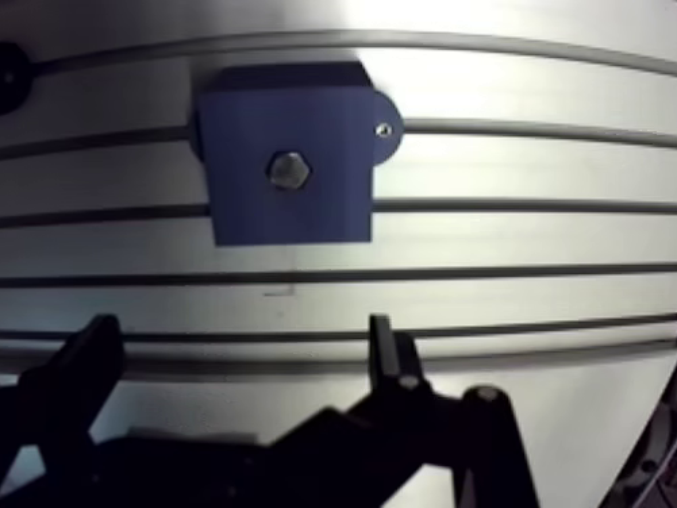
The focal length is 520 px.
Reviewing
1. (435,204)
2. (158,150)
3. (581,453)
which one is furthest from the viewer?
(581,453)

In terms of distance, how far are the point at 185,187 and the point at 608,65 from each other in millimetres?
267

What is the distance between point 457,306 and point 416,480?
0.631ft

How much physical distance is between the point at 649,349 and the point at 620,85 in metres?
0.228

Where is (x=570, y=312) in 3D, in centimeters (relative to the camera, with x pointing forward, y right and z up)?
(35.8, 17.3, -4.3)

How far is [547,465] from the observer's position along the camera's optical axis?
43.5cm

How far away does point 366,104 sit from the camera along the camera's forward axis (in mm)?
210

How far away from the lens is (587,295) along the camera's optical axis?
0.351 metres

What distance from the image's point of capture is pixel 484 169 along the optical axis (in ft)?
0.986

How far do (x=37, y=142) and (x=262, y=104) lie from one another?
172 mm

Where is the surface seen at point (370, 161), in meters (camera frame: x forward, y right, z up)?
(0.222, 0.014, 0.040)

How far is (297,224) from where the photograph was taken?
0.778ft

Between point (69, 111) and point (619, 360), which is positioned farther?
point (619, 360)

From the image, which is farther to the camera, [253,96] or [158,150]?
[158,150]

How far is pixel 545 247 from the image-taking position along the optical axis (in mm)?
329

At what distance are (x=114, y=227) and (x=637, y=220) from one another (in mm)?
354

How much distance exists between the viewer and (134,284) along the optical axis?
0.337m

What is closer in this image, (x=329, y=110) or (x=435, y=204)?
(x=329, y=110)

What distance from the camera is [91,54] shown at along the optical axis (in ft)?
0.861

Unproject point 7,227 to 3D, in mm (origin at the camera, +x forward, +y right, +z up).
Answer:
(308, -231, 20)

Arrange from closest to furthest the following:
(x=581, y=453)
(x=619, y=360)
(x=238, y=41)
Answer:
(x=238, y=41) → (x=619, y=360) → (x=581, y=453)

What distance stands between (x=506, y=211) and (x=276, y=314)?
16.6cm

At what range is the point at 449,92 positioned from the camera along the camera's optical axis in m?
0.276
